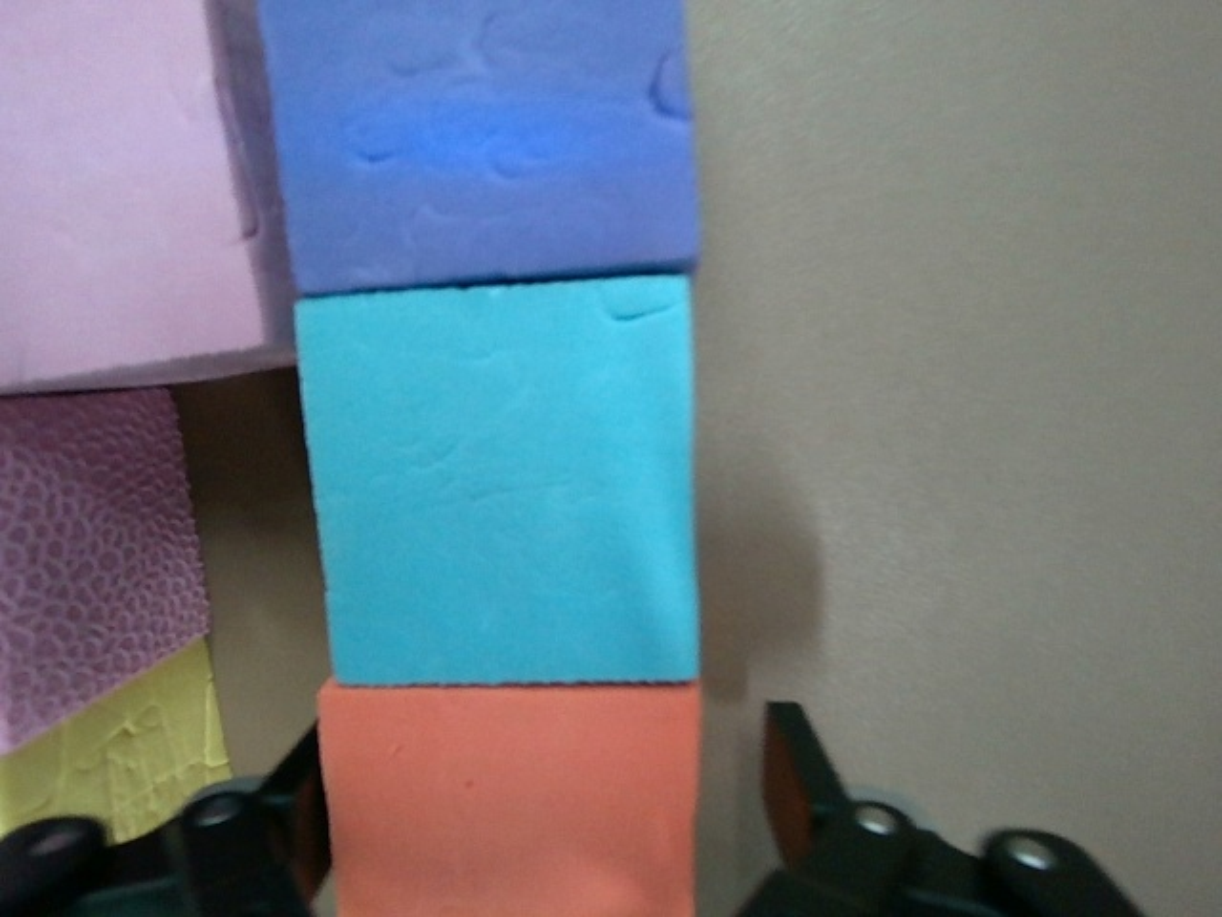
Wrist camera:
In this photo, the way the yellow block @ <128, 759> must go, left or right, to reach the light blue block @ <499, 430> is right.
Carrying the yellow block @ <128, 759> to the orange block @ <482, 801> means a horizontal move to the right in the frame.
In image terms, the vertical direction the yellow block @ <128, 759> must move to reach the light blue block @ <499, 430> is up.
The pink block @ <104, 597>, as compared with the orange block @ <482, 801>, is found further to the left in the image.
